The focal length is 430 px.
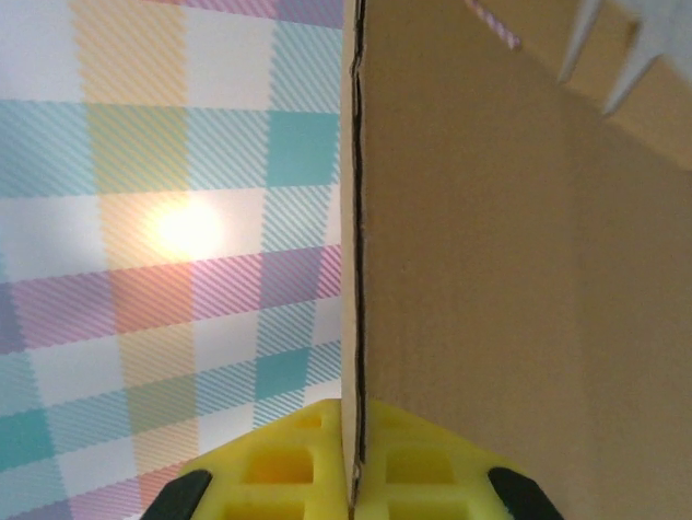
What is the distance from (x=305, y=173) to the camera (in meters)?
0.520

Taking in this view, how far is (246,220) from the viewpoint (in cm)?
51.3

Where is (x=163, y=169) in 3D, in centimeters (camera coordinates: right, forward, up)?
(-18.9, 44.1, 9.4)

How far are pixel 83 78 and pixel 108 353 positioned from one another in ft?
1.013

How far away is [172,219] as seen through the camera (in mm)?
470

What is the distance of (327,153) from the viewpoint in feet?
1.716

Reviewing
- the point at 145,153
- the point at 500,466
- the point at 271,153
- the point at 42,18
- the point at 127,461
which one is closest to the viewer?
the point at 500,466

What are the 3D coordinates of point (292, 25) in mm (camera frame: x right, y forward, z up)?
(-55, 434, 238)

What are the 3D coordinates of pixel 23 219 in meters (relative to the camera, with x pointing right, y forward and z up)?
(-0.307, 0.402, 0.039)

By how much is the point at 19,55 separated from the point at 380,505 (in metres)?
0.444

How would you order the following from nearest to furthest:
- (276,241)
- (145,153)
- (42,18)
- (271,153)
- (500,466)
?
(500,466)
(42,18)
(145,153)
(271,153)
(276,241)

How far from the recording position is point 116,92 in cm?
39.0

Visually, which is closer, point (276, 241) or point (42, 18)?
point (42, 18)

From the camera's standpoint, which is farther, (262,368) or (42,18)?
(262,368)

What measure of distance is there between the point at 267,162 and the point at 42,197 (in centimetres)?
22.4

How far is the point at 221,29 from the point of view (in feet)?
1.332

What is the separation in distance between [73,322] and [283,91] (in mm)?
345

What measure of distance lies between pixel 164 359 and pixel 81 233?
0.653 ft

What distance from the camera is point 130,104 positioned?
0.399 metres

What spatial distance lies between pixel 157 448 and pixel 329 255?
1.237 ft

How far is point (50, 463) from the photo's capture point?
54.4 cm

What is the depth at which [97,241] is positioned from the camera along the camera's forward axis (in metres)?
0.443
